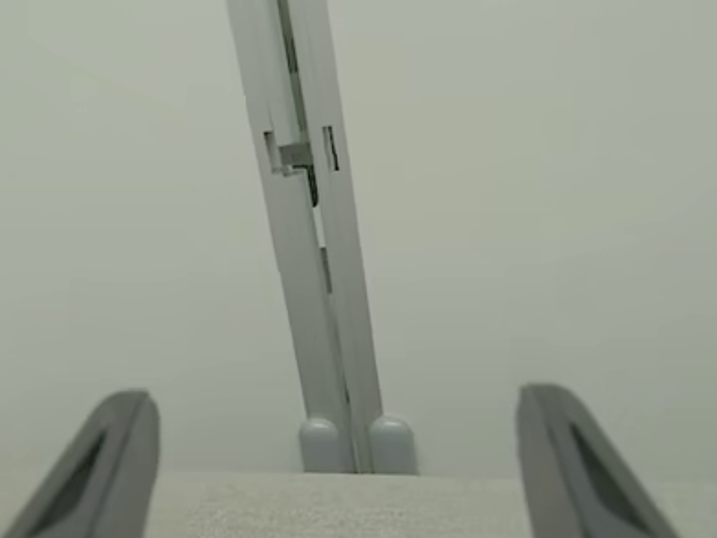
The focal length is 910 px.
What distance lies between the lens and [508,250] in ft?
2.45

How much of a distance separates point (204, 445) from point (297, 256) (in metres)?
0.23

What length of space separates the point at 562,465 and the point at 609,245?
2.148 ft

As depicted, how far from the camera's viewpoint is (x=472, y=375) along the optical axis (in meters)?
0.79

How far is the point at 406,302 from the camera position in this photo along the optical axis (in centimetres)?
78.5

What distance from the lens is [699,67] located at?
670 millimetres

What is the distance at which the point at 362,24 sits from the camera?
2.359 ft

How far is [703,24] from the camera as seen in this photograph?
0.66m

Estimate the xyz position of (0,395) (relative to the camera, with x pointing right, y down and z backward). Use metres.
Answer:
(-0.372, 0.132, -0.918)

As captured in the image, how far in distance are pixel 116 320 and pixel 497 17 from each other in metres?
0.44

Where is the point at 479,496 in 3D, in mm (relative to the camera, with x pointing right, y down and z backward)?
(61, 114, -449)

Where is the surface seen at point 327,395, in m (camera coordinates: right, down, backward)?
(-0.028, 0.119, -0.837)

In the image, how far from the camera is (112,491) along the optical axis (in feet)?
0.30

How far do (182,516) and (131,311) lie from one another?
1.377 feet

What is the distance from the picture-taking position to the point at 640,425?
76.7 centimetres

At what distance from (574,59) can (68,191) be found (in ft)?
1.48

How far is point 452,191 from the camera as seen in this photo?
74.4 cm

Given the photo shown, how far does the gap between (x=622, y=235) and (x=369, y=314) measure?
0.722 feet
